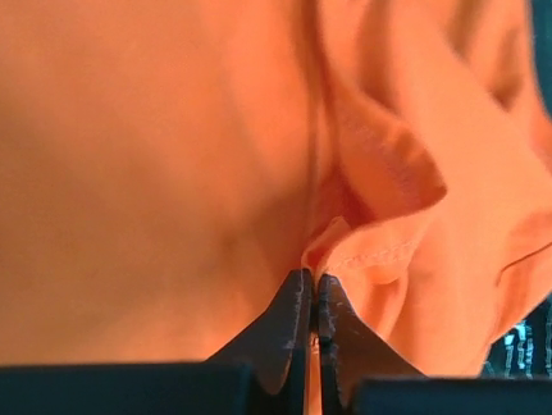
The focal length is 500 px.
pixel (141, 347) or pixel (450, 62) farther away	Pixel (450, 62)
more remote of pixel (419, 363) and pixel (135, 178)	Pixel (419, 363)
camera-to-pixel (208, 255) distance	6.1 inches
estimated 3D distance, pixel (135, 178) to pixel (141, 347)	2.0 inches
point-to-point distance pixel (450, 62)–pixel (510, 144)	2.1 inches
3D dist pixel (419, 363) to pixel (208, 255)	4.1 inches
